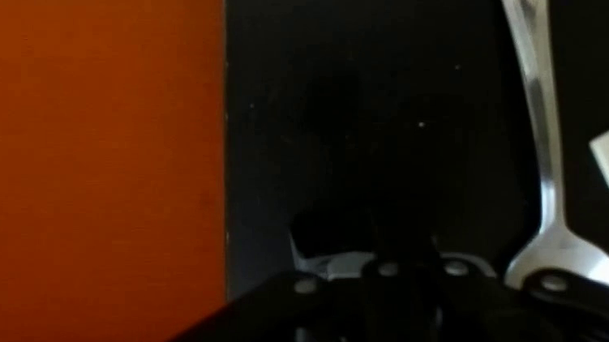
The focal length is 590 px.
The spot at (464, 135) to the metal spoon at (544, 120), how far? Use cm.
2.4
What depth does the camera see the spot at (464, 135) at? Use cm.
19.2
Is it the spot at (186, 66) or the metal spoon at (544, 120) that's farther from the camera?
spot at (186, 66)
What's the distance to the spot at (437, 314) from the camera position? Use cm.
11.8
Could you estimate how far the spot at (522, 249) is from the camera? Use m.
0.194
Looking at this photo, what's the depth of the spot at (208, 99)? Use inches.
23.6
